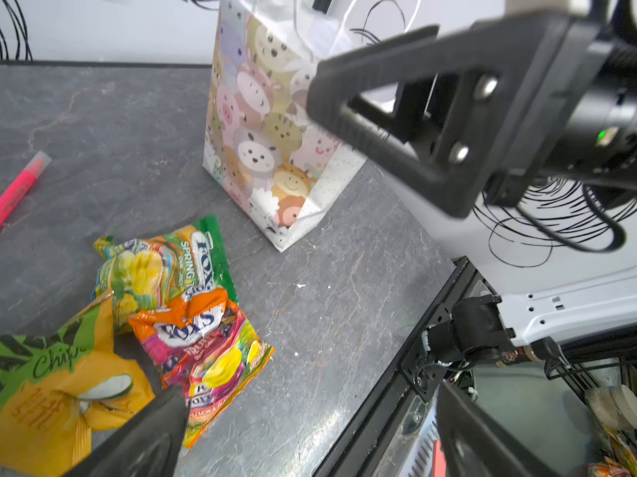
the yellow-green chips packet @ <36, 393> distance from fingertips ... 242 millimeters
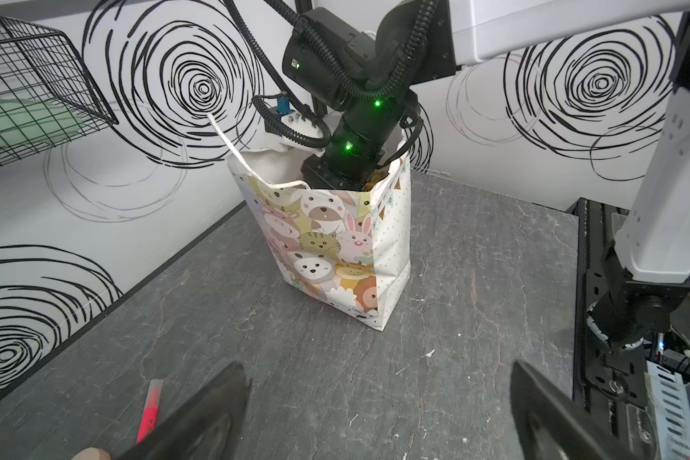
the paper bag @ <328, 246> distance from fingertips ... 257 millimeters
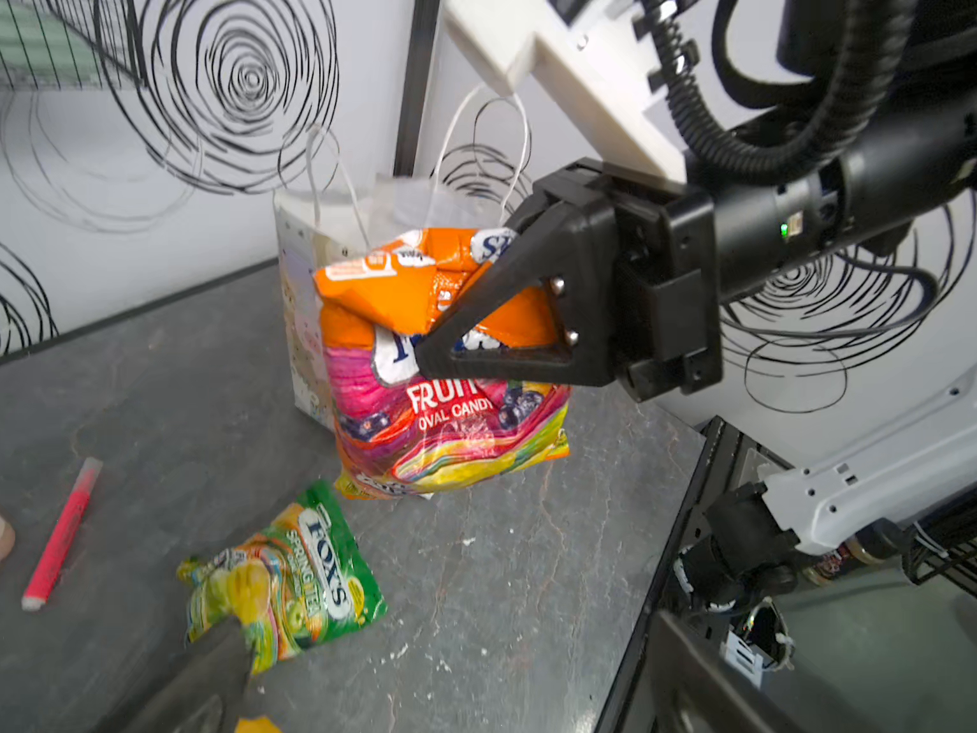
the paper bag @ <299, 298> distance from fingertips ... 344 millimeters
